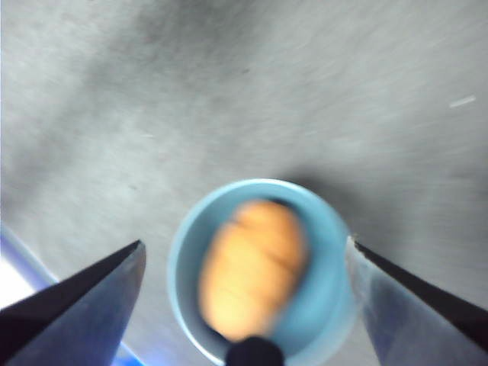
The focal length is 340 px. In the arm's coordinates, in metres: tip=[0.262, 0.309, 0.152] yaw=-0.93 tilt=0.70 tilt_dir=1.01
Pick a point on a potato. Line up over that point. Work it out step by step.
Potato: pixel (252, 267)
Going straight down, the gripper lands at: (289, 260)
Gap right in the picture ≈ -0.024 m
Gap up in the picture ≈ -0.005 m
Picture right, in the arm's axes = (cos(yaw), sin(yaw)) = (cos(-0.93), sin(-0.93)) = (0.598, -0.802)
Picture up, in the arm's axes = (-sin(yaw), cos(yaw)) = (0.802, 0.598)
Move = gap right × picture right + gap up × picture up = -0.024 × (0.598, -0.802) + (-0.005) × (0.802, 0.598) = (-0.018, 0.016) m
Target = tip + move = (0.262, 0.309) + (-0.018, 0.016) = (0.244, 0.325) m
Length of the move = √((-0.018)² + 0.016²) = 0.024 m
Lined up already (within 0.02 m)? 0.024 ≥ 0.02, so no
